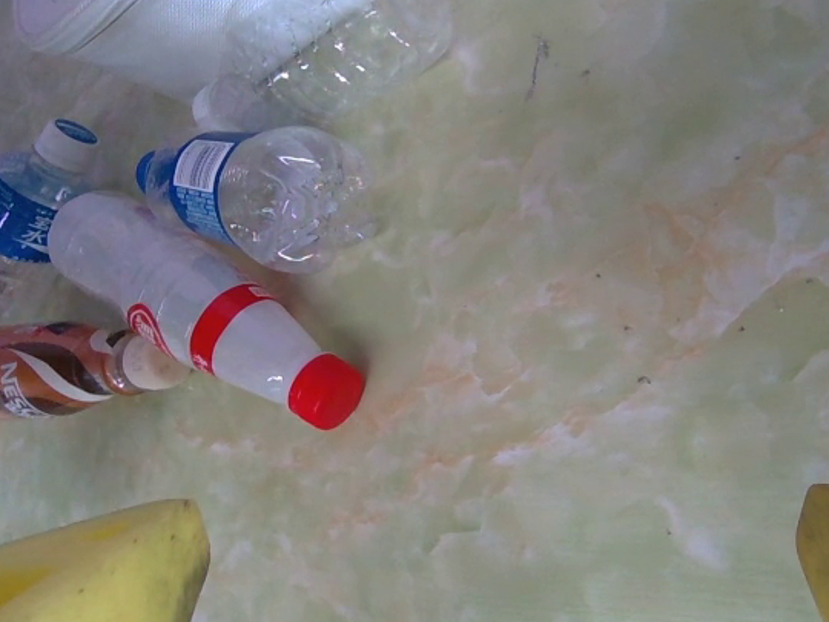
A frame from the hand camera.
Do you need to move left to be aligned with the bottle near 180,294? yep
How far does the arm still need to advance before the fingertips are even with the bottle near 180,294 in inches? 7.2 in
